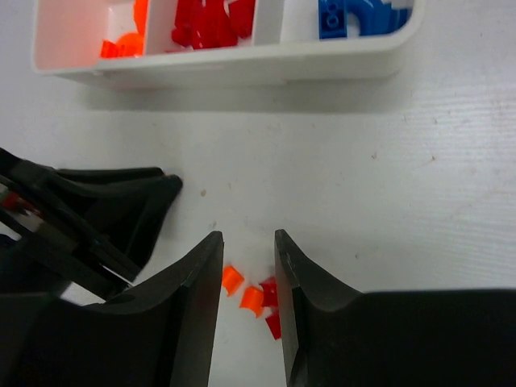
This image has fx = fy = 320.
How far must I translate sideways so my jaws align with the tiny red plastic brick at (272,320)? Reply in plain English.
To line the gripper up with the tiny red plastic brick at (272,320), it needs to move 1.4 cm to the right.
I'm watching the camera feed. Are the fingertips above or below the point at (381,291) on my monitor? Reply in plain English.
The fingertips appear above the point at (381,291) in the camera image.
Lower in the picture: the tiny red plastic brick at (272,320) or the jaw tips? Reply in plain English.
In the picture, the tiny red plastic brick at (272,320) appears lower than the jaw tips.
